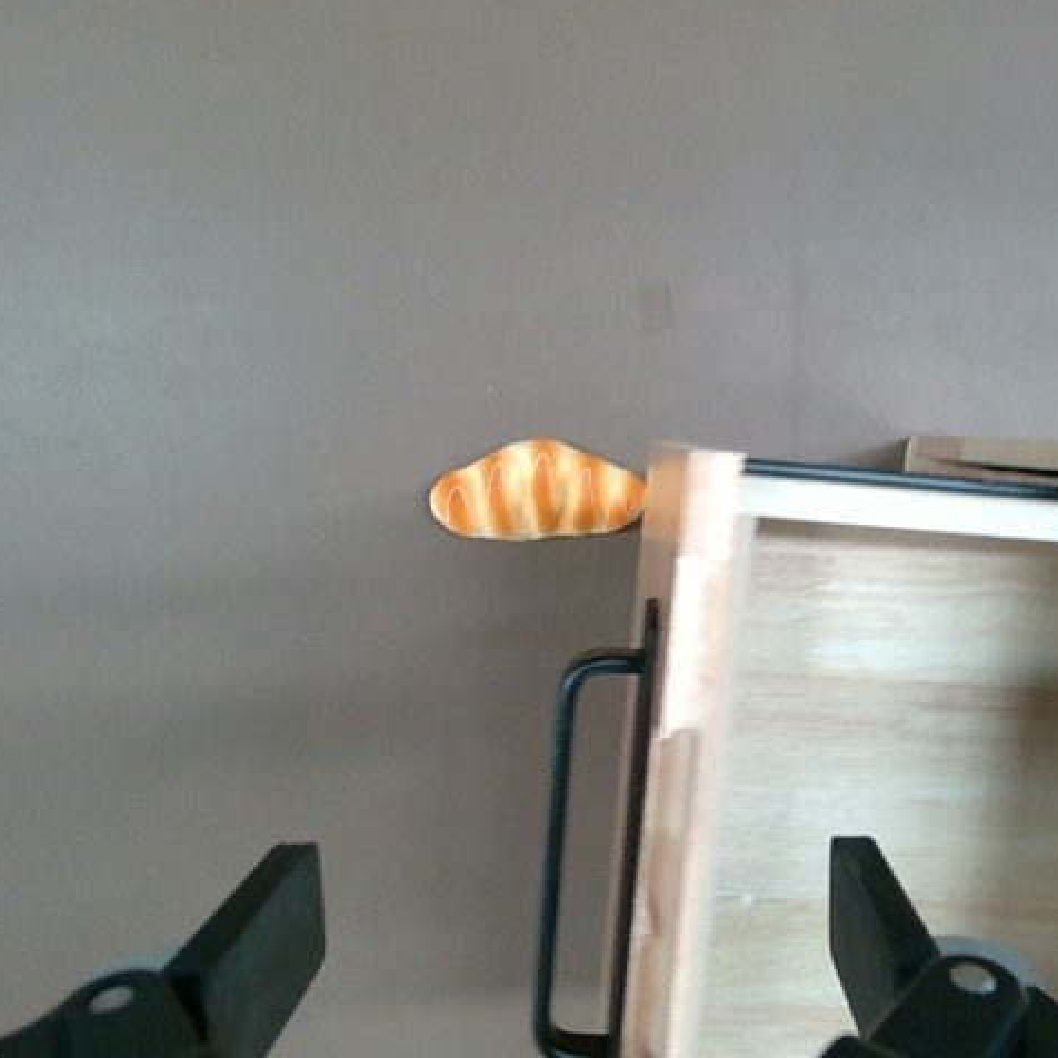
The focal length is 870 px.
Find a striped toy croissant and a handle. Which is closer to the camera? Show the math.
Striped toy croissant: pixel (541, 490), depth ~ 53.3 cm
Handle: pixel (614, 663), depth ~ 31.6 cm
Compare the depths: 31.6 < 53.3
Answer: handle
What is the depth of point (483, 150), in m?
0.536
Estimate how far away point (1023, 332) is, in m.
0.579
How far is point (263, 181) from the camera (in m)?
0.528
